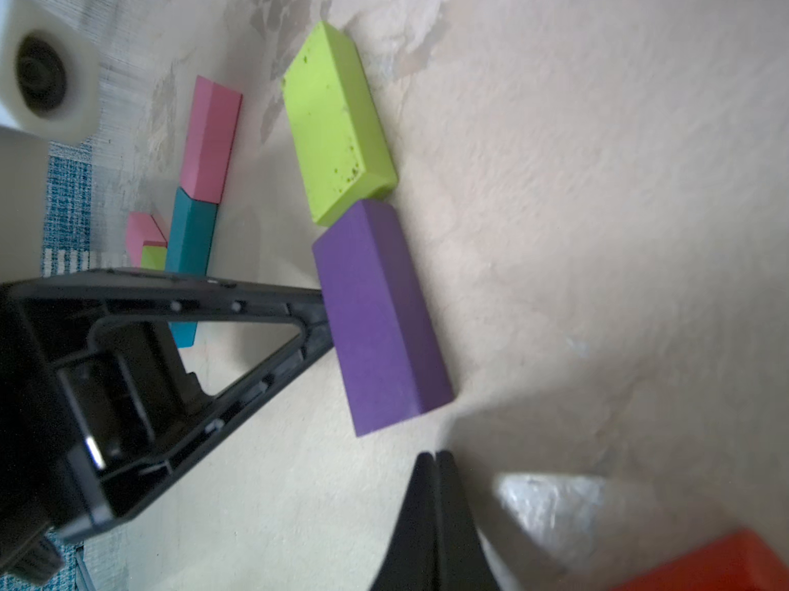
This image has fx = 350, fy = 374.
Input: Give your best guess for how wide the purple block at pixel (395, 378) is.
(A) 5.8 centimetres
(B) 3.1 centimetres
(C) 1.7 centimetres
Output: (B)
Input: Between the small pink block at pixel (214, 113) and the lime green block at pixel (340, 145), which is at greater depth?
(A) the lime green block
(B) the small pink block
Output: (B)
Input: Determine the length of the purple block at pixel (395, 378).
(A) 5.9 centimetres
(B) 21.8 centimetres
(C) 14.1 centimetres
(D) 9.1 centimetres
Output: (A)
